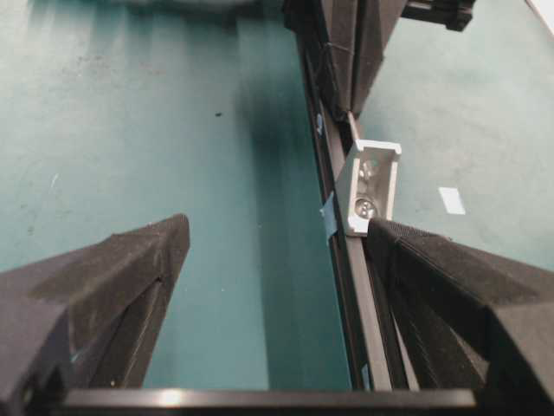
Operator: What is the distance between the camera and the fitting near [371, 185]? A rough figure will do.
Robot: 23 centimeters
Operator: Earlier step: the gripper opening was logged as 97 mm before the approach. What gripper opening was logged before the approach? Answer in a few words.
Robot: 97 mm
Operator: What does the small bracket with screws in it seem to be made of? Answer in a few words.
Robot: Silver-grey metal
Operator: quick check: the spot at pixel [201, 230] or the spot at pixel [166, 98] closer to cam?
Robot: The spot at pixel [201, 230]
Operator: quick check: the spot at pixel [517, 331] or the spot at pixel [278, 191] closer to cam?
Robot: The spot at pixel [517, 331]
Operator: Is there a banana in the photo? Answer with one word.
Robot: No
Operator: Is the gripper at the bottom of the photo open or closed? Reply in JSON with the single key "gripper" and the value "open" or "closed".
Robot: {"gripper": "open"}
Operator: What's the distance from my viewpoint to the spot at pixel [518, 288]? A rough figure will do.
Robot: 10 centimeters
